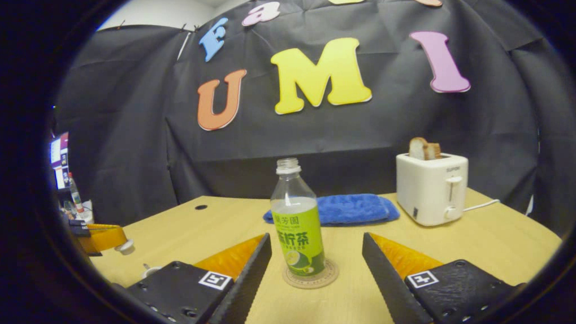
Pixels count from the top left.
Could you tell me how far apart the point at (296, 150) and the point at (301, 70) really are in mm? Tell me briefly.

The Euclidean distance from the point at (296, 150) to the point at (301, 70) measures 340 mm.

Is the point at (228, 39) nearer the camera than the point at (421, 35) is? Return a boolean.

false

From the viewpoint of this shot, is the point at (206, 275) under 44 mm away? Return a boolean.

false

How far away from the viewer does the point at (181, 121) sit in mm? Tell me briefly.

The distance from the camera to the point at (181, 121) is 941 mm.

What's the z-distance of the point at (301, 70) from the camera in mm? Tell me briefly.

Seen from the camera, the point at (301, 70) lies at a depth of 594 mm.

please estimate depth for the point at (407, 85)
Answer in mm. Tell me briefly.

The range from the camera to the point at (407, 85) is 439 mm.

Can you tell how far the point at (296, 150) is from the camera in mm? Tell me briefly.

The point at (296, 150) lies at roughly 629 mm from the camera.

Measure the point at (228, 39) to the point at (181, 121), straight line. Answer in mm. Tell me briefly.

The distance of the point at (228, 39) from the point at (181, 121) is about 603 mm.

